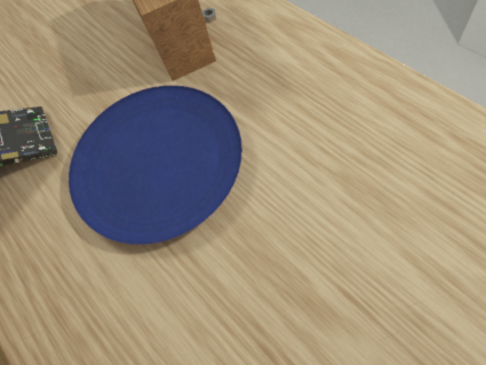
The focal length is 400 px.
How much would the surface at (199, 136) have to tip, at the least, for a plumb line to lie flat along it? about 90°
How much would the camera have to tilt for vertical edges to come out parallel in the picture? about 64°
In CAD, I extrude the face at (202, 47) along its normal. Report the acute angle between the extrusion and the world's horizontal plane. about 0°
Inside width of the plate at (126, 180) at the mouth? about 21 cm
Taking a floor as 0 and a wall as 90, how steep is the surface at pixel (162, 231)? about 21°
